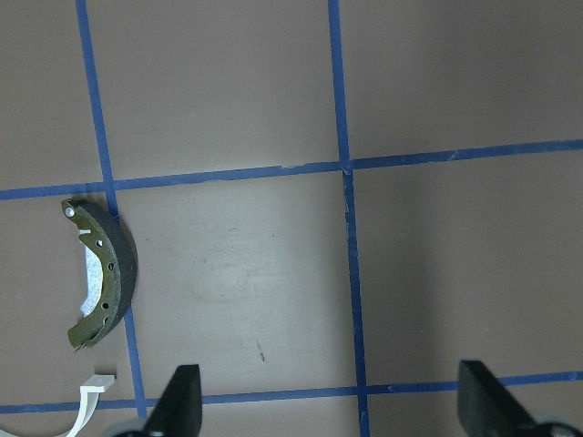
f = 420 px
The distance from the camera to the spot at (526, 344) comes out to 43.4 cm.
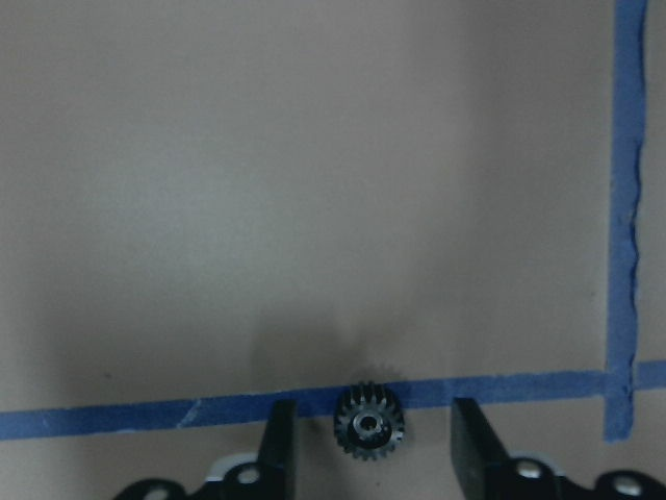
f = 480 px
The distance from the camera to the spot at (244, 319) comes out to 15.1 cm.
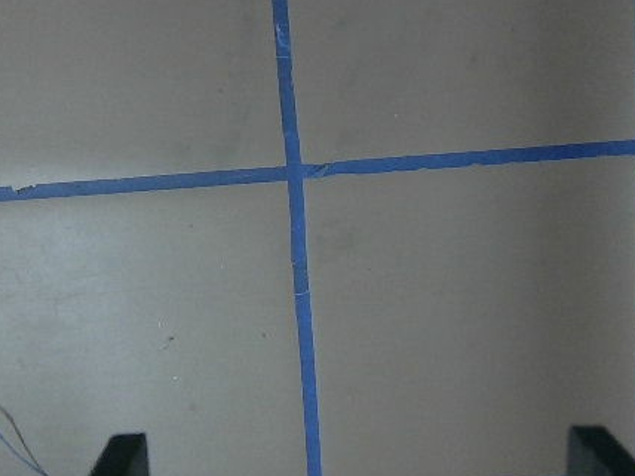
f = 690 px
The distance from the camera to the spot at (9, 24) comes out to 43.9 cm.
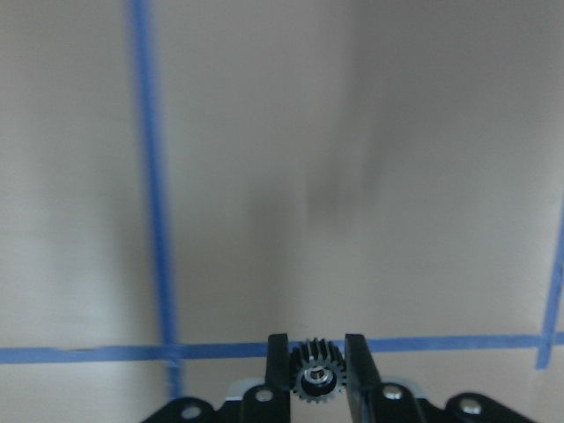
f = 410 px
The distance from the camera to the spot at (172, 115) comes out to 21.1 cm.
